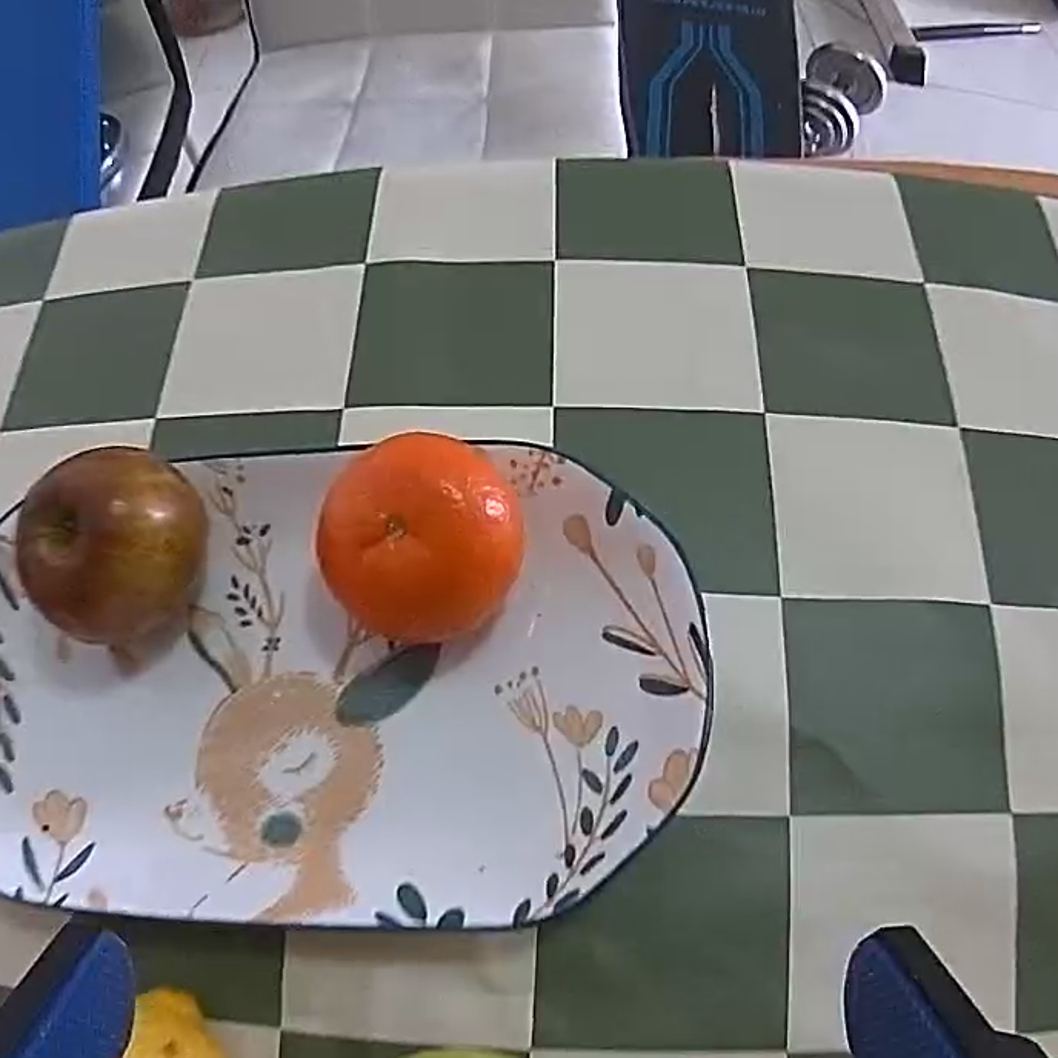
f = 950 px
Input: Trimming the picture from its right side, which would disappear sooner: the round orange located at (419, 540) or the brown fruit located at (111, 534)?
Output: the round orange
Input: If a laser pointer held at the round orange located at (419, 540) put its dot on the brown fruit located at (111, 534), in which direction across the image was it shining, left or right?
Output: left
